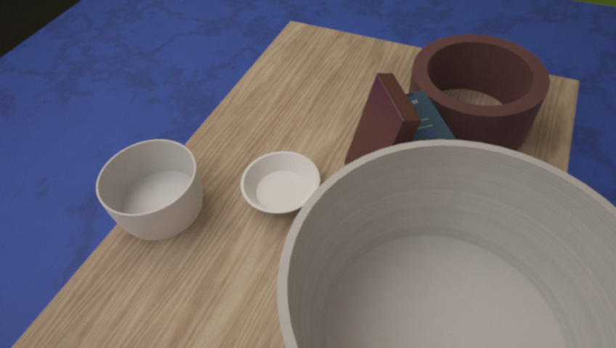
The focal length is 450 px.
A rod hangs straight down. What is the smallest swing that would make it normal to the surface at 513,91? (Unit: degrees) 90
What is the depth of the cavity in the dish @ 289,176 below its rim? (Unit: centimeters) 1.1
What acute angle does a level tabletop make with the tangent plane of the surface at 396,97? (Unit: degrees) 14
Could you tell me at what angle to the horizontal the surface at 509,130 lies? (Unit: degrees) 90
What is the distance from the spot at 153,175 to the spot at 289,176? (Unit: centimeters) 10.4
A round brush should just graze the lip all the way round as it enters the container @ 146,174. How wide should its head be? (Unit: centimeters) 6.4
